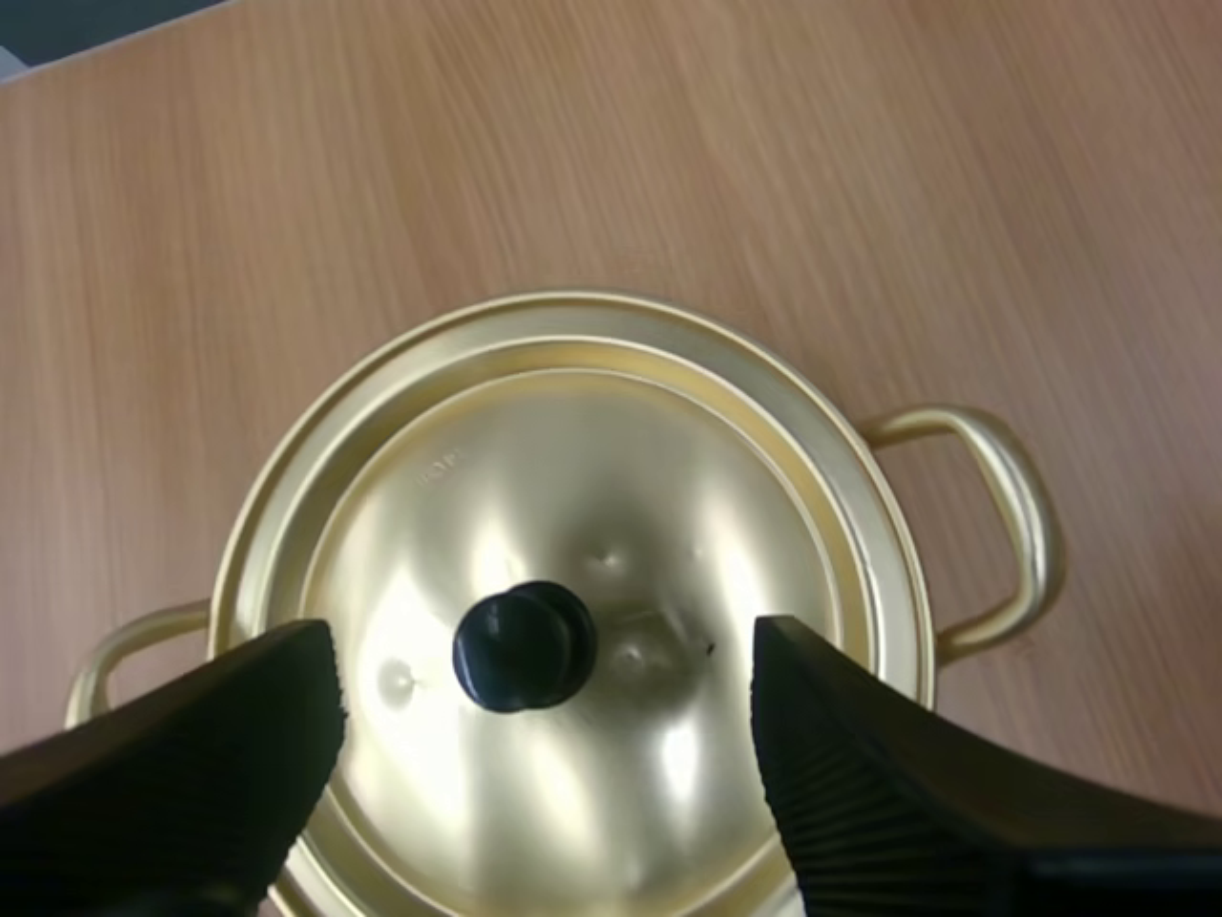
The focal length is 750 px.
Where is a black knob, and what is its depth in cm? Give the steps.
Location: (526, 648)
Endpoints: (458, 675), (592, 625)
Span in pixels = √((592 - 458)² + (675 - 625)²) = 143 px
Physical span ≈ 3.0 cm
Depth = focal length × physical span / span in pixels = 750 × 3.0 / 143 = 15.7 cm
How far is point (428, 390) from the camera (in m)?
0.187
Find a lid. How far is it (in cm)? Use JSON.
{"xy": [631, 480], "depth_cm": 18.0}
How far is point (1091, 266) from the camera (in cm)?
24.3
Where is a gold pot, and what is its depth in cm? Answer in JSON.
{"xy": [1033, 528], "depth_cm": 14.3}
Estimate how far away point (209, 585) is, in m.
0.264
